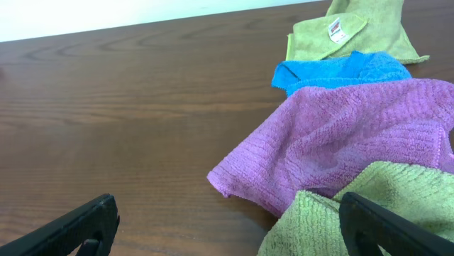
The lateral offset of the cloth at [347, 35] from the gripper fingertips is 7.1 inches right.
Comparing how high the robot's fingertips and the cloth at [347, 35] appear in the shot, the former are lower.
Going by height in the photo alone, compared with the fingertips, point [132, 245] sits lower.
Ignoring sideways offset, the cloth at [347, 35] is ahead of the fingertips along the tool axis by 11.6 inches.
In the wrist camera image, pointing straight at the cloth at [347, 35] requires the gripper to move up.
